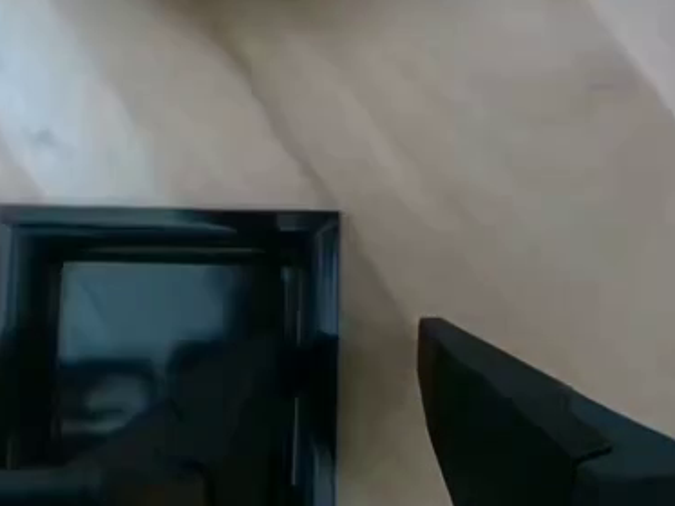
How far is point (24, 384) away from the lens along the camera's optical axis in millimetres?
109

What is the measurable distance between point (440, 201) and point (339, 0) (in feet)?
0.16

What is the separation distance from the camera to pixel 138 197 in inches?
4.59

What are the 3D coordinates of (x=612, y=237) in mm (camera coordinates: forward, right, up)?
(121, 54, 3)

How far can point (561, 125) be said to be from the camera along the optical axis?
0.402 feet

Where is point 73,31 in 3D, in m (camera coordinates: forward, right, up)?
(0.119, -0.057, 0.048)

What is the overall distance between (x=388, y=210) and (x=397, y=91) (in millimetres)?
25

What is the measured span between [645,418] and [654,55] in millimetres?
73

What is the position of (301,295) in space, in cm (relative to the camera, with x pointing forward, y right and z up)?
(11.6, -0.7, -0.8)

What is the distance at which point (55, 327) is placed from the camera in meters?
0.11

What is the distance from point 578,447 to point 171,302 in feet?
0.26

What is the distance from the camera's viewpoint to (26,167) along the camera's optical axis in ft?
0.38

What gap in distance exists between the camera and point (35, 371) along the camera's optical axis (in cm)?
11.0

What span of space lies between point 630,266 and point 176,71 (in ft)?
0.33

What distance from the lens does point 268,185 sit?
0.388 feet

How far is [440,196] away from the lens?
12.0 centimetres

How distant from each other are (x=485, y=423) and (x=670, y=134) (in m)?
0.08

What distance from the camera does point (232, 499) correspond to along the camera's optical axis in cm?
6.9
